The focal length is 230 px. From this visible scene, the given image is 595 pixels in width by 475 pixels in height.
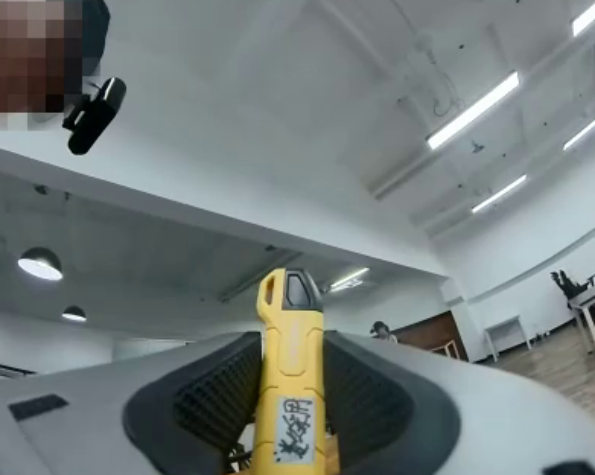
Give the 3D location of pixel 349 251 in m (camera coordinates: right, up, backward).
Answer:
(0.553, -0.157, -2.436)

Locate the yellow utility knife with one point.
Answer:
(289,420)

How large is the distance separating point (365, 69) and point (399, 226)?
285.0 centimetres

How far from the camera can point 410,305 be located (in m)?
6.11

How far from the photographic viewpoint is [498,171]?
13.105 feet

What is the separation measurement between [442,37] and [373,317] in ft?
22.55

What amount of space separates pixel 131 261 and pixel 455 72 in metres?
6.93

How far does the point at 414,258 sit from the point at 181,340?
6354 mm

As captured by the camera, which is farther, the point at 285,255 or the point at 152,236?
the point at 285,255

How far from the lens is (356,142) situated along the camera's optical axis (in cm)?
315.0

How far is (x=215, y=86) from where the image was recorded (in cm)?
214.4

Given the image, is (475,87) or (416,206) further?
(416,206)

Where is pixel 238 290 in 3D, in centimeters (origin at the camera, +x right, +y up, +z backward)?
(-172.4, -155.0, -655.4)

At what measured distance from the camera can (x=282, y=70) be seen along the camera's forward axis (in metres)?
2.15

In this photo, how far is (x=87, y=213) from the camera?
10.287ft

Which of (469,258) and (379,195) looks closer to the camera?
(379,195)

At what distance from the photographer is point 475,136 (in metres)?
3.16

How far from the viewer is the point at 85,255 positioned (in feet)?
13.26
